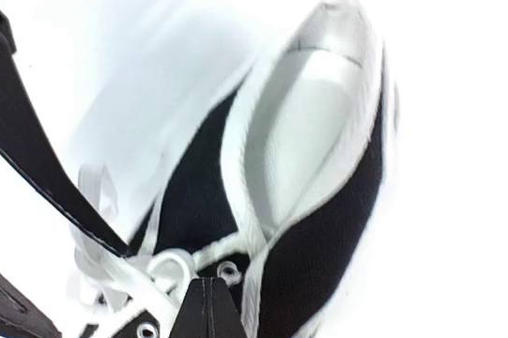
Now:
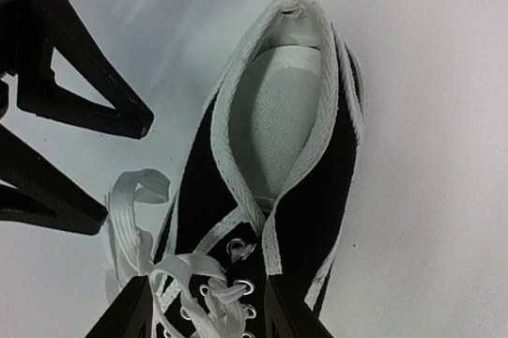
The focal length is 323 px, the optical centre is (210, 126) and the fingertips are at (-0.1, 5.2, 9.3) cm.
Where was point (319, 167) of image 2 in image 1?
[332, 203]
